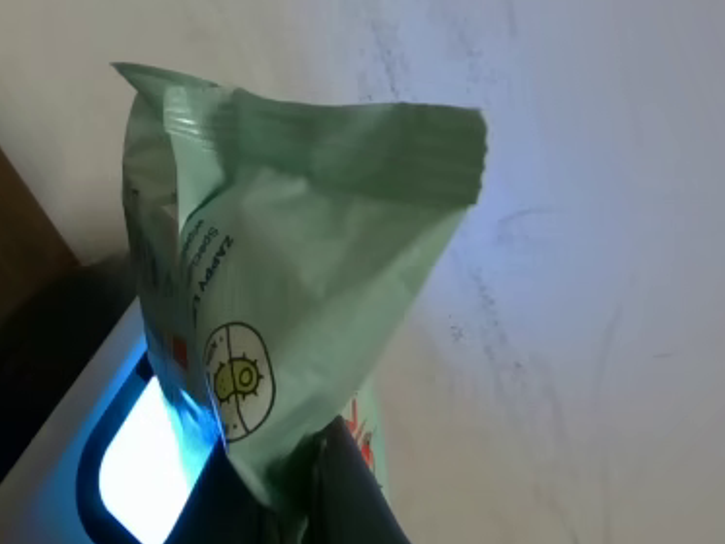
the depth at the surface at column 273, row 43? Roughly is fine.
205 millimetres, roughly.
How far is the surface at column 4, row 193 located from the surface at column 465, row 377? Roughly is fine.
Approximately 202 millimetres.
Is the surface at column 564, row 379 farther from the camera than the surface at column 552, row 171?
Yes
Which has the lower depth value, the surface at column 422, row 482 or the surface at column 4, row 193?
I'd say the surface at column 4, row 193.
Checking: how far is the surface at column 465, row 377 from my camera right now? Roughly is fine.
284 millimetres.
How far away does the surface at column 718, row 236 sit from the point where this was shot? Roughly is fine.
247 millimetres.
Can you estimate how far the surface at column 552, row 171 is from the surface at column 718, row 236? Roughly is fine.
roughly 67 millimetres
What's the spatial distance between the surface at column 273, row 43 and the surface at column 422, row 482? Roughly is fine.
I'd say 220 millimetres.
